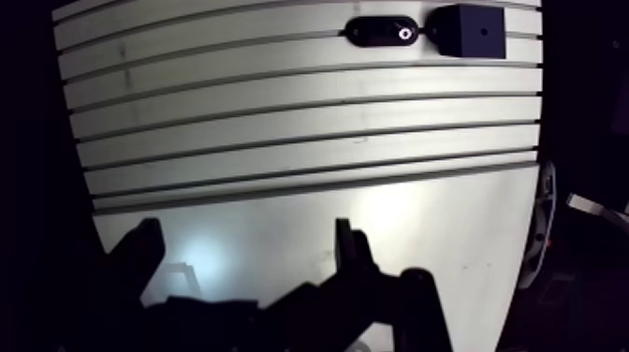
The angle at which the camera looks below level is 71°.
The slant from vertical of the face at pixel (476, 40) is 88°.
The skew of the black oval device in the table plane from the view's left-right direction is 7°.
